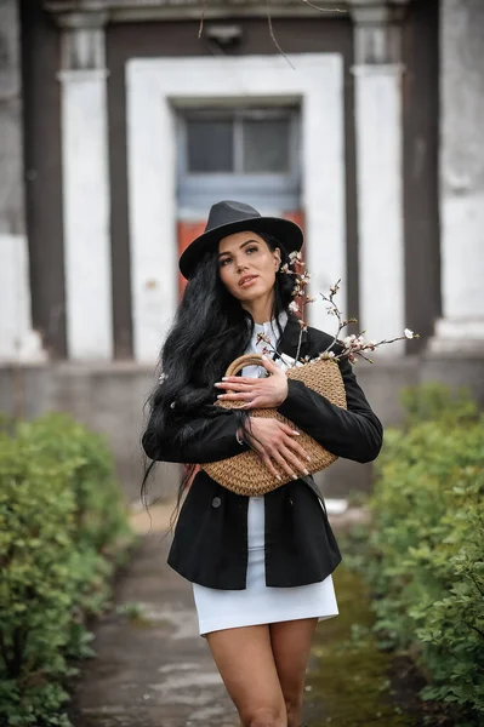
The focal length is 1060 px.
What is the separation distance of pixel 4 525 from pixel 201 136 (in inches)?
259

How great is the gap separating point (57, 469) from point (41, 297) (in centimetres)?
489

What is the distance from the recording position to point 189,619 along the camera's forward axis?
256 inches

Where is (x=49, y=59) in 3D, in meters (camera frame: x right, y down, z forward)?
(-1.84, -2.90, 10.13)

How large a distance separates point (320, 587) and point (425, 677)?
6.62ft

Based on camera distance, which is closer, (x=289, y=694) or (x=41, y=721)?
(x=289, y=694)

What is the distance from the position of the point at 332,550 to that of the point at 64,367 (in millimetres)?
7001

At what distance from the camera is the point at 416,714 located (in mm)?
4660

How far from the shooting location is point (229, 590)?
127 inches

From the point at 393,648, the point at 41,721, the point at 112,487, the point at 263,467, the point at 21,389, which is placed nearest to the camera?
the point at 263,467

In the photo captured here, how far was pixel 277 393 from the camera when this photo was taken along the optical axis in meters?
3.14

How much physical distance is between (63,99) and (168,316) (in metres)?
2.30

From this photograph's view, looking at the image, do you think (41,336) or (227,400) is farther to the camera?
(41,336)

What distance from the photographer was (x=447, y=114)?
32.0 feet

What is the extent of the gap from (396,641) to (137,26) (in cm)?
674

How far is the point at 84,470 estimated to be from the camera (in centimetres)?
707

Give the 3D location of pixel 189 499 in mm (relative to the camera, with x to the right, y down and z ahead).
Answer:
(-166, 436, 3383)

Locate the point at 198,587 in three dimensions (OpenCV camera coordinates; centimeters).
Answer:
(-14, 69, 329)

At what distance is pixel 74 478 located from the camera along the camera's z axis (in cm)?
677

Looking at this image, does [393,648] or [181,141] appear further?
[181,141]

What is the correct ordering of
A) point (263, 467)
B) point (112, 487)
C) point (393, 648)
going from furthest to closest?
point (112, 487), point (393, 648), point (263, 467)

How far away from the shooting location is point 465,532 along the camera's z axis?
407cm

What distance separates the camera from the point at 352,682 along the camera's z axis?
523 centimetres
